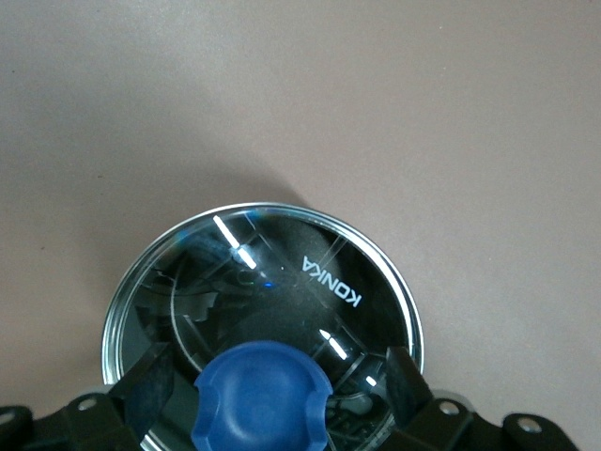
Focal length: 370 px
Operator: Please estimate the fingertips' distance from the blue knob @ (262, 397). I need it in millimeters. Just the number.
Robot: 20
